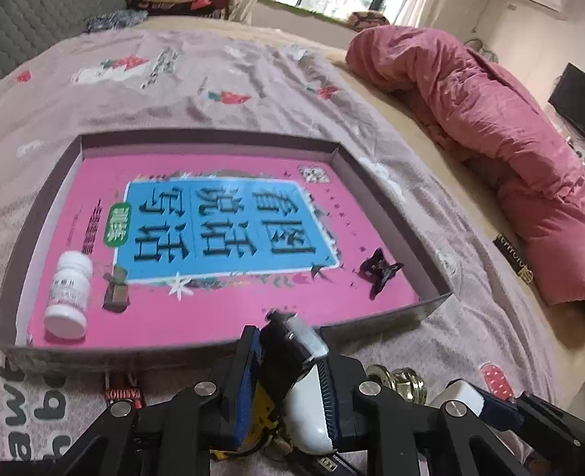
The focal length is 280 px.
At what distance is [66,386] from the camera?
0.107 metres

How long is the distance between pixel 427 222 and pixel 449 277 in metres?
0.084

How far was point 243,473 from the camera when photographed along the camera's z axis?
0.371ft

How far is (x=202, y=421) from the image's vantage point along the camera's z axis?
6.3cm

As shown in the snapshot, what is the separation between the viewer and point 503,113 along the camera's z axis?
0.460 metres

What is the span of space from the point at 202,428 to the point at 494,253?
45.6 cm

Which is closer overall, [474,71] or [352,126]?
[352,126]

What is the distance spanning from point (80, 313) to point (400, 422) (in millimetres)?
153

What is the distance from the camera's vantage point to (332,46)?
2.431m

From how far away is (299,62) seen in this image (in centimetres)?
67.9

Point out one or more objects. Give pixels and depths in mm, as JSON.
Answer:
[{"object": "shallow box", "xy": [387, 313], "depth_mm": 165}, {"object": "bed", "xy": [212, 84], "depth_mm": 429}]

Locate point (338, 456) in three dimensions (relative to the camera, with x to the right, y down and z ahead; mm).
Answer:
(26, 118, 119)

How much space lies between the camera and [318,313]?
0.606 ft

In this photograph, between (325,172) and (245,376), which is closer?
(245,376)

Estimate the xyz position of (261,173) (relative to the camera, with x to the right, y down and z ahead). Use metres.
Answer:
(-0.032, -0.068, 0.291)

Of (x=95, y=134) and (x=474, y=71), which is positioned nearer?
(x=95, y=134)

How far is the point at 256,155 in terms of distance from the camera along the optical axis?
0.311 meters

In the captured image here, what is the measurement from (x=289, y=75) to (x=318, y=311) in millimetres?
599
